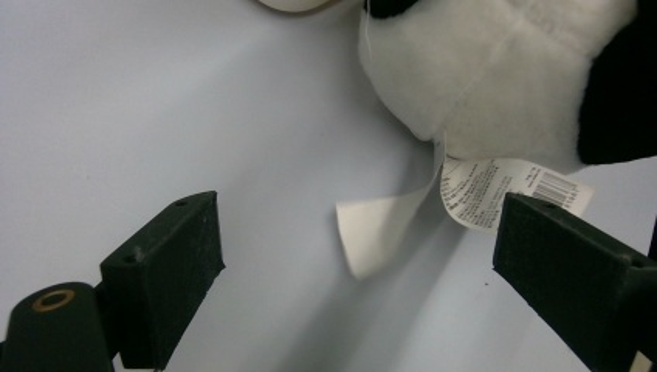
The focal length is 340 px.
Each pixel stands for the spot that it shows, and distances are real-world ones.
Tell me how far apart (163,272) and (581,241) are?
8.8 centimetres

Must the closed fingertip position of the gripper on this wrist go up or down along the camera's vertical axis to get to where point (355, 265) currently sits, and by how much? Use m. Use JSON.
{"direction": "down", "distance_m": 0.030}

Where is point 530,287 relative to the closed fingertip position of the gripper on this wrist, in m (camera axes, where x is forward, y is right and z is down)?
(-0.028, 0.042, 0.019)

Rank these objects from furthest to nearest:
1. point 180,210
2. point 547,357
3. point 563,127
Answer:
point 547,357 → point 563,127 → point 180,210

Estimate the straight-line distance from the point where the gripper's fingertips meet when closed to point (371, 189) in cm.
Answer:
6.3

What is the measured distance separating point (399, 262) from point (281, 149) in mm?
82

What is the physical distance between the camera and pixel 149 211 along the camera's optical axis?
6.09 inches

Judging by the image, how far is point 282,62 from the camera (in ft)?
0.653

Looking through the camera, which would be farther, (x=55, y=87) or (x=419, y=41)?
(x=55, y=87)

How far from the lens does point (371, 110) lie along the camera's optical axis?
0.195 meters

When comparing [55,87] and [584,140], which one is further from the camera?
[55,87]

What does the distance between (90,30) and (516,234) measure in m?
0.232

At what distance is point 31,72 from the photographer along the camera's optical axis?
0.173 m

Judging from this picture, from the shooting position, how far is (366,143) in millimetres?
185

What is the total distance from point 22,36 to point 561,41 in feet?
0.829

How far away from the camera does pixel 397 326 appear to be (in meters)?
0.151

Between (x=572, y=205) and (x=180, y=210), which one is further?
(x=572, y=205)

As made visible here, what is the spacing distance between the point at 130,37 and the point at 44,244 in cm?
11.9

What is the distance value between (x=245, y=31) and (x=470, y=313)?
0.653 feet

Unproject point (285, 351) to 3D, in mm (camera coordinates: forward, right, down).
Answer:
(141, -18, 69)

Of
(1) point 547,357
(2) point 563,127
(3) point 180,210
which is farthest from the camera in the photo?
(1) point 547,357

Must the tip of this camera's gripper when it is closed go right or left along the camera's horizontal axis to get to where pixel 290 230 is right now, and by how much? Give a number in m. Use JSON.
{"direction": "left", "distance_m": 0.028}

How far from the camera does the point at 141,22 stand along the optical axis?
195 millimetres

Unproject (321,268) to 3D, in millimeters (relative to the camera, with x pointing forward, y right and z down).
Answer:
(156, -3, 38)

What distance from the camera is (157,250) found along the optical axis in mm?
67

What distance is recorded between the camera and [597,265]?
0.221 feet

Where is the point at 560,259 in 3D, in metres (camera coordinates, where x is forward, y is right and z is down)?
(0.076, 0.053, 0.017)
